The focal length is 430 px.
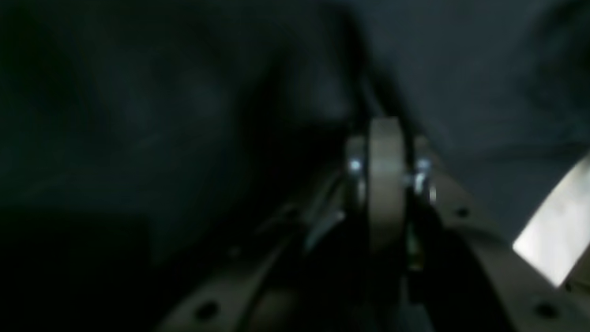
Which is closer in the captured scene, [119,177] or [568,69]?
[119,177]

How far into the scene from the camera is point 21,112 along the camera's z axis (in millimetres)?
100

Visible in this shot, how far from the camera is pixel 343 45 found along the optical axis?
0.121 metres

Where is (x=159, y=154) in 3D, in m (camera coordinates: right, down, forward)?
(-0.032, -0.003, 0.115)

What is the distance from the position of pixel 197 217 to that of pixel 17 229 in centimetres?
3.7

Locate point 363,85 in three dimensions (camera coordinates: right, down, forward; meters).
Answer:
(0.021, -0.024, 0.126)

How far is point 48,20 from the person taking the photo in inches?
3.83

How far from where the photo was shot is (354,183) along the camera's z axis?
3.81 inches

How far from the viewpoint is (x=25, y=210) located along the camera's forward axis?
10.6 centimetres

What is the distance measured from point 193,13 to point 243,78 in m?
0.019

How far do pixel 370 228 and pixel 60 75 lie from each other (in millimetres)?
74

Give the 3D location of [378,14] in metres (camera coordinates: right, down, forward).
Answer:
(0.025, -0.046, 0.126)

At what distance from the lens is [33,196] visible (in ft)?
0.346

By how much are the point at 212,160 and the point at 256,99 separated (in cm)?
2.0

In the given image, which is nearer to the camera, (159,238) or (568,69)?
(159,238)

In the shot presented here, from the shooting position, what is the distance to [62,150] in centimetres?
10.6

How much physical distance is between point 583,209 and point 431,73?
6.46 inches

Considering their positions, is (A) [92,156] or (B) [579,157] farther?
(B) [579,157]

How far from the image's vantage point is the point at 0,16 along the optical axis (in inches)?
3.69

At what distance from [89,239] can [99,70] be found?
0.128 ft

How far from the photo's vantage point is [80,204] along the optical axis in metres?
0.110
